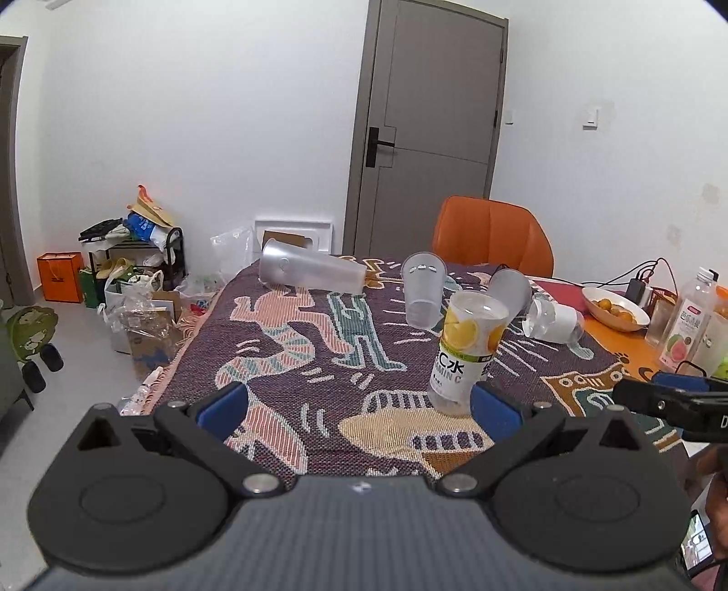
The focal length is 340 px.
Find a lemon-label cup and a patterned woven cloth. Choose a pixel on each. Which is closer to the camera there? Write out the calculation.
Lemon-label cup: at (476, 318), depth ≈ 29.6 cm
Patterned woven cloth: at (335, 370), depth ≈ 40.5 cm
Comparison: 29.6 < 40.5
Answer: lemon-label cup
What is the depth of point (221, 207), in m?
1.799
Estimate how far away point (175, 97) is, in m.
1.451
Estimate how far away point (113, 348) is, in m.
1.432
